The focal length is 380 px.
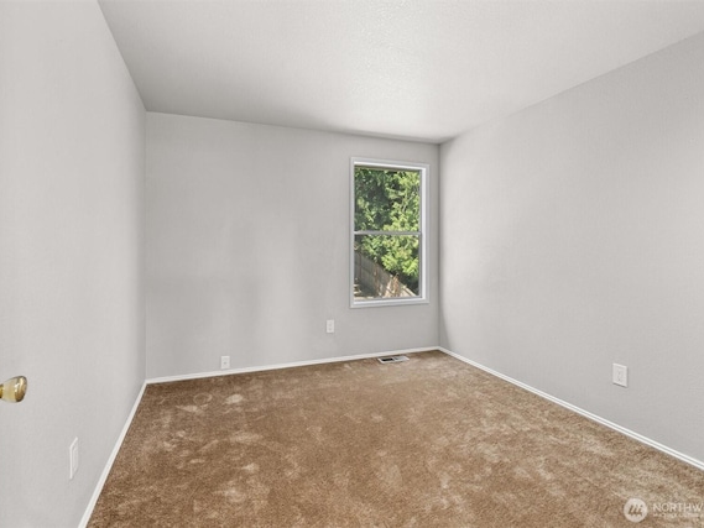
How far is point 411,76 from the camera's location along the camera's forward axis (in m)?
2.66

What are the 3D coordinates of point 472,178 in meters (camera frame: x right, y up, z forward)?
(1.21, 0.87, 3.92)

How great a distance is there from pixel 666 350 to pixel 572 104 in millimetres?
1794

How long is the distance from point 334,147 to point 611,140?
2.36m

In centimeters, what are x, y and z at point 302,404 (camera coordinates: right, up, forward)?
(-38, -108, 291)

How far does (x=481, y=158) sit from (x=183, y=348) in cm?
334

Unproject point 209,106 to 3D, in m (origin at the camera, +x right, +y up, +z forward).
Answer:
(-1.21, 1.33, 3.20)

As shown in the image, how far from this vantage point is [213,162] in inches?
137

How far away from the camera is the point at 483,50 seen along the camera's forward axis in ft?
7.65

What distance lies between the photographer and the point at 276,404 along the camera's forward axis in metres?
2.90

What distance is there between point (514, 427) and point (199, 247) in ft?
9.52

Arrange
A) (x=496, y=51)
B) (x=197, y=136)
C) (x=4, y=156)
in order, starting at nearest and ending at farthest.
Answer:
(x=4, y=156) < (x=496, y=51) < (x=197, y=136)

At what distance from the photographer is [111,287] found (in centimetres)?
212

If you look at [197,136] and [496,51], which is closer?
[496,51]

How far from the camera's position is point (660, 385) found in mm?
2357

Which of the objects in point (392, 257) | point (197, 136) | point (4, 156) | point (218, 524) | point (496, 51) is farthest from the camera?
point (392, 257)

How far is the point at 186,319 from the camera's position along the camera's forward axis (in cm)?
342

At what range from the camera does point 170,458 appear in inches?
84.3

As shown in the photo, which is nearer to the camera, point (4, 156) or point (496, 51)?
point (4, 156)

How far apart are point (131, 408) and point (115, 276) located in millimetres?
1076

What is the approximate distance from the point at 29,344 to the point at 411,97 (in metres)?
2.85

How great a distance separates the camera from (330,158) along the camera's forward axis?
12.9 feet

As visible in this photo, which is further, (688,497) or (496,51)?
(496,51)
